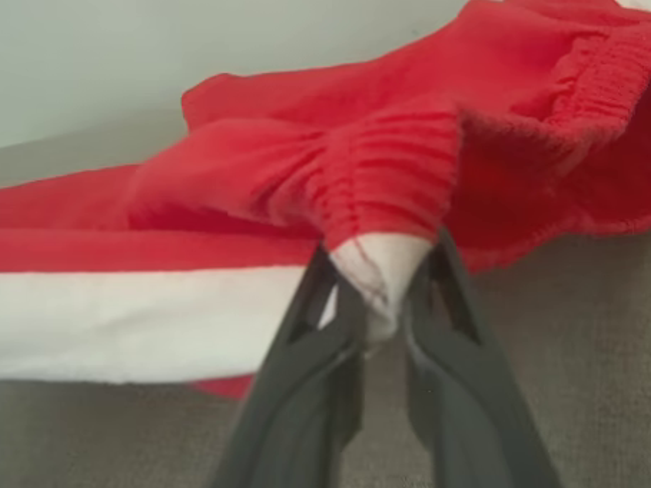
(1) Am I right that the spot at pixel (607, 361) is closer to the camera than the spot at pixel (116, 49), or not?
Solution: yes
(2) Find the distance between the spot at pixel (248, 6) and the spot at pixel (238, 23). Answer in a sentence.
Solution: My estimate is 2.1 cm.
(3) distance camera the spot at pixel (238, 23)
Answer in a sentence.
Solution: It's 55.1 cm away.
(4) I need to know which of the spot at pixel (76, 77) and the spot at pixel (580, 351) is farther from the camera. Answer in a sentence.
Solution: The spot at pixel (76, 77) lies farther out.
(5) Which one's nearer, the spot at pixel (248, 6) or the spot at pixel (584, 357)? Answer in a sentence.
Solution: That would be the spot at pixel (584, 357).
(6) Distance from the spot at pixel (584, 357) to the spot at pixel (607, 361)? Tell me briefly.
Solution: roughly 0.6 cm
(7) Any idea how far the spot at pixel (76, 77) is from the spot at pixel (580, 351)? Tell me briefly.
Solution: ~60.5 cm
